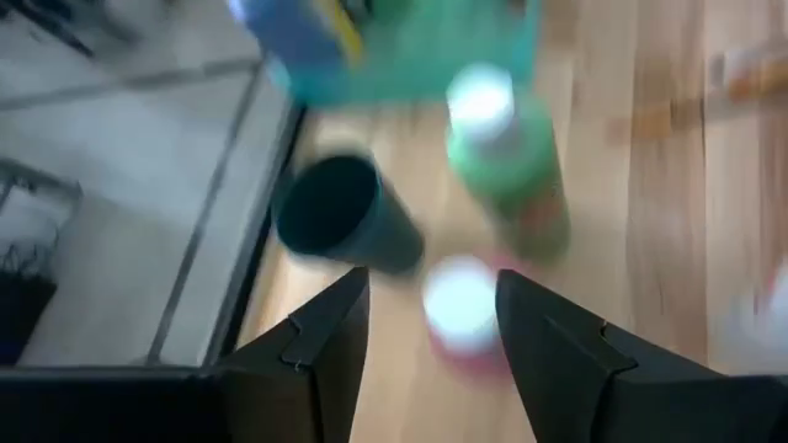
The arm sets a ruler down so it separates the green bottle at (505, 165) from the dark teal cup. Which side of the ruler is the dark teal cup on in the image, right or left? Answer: left
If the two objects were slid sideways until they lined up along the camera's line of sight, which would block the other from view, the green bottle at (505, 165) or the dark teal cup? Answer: the green bottle
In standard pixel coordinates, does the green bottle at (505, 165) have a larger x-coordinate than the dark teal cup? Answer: yes
